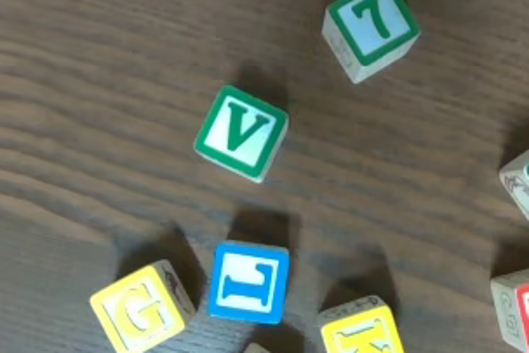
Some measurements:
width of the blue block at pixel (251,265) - 0.031 metres
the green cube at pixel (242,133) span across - 0.031 metres
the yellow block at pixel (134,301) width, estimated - 0.032 metres
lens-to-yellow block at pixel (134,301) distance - 0.230 metres
